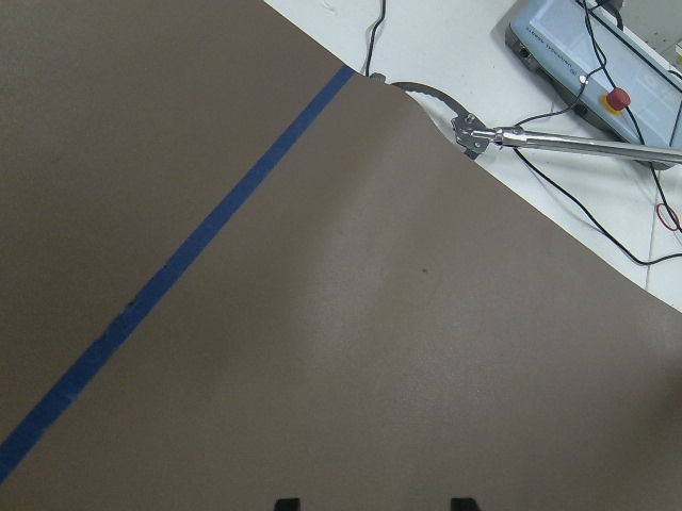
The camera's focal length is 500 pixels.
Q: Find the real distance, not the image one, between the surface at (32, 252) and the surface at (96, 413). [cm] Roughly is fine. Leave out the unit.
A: 8
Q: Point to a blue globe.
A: blue globe not found
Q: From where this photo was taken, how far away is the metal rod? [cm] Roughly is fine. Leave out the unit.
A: 58
